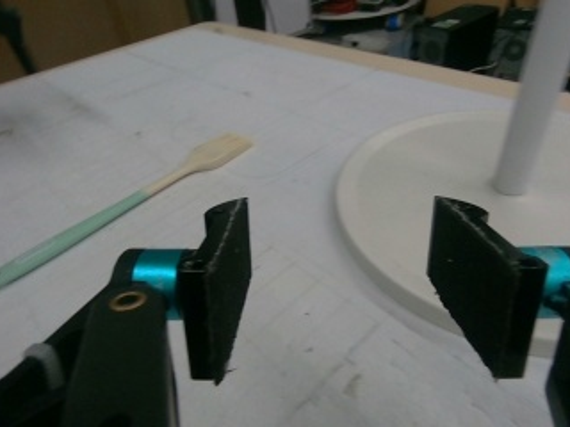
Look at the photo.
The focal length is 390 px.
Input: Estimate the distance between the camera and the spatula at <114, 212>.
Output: 269 millimeters
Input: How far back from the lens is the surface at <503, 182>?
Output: 217 millimeters
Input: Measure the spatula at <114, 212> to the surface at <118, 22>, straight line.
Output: 1837 millimeters
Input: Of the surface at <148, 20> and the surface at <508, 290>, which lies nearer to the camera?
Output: the surface at <508, 290>
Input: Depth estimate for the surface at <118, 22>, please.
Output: 1763 millimeters
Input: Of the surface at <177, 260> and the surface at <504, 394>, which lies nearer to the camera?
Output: the surface at <177, 260>
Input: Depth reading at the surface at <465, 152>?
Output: 251 millimeters
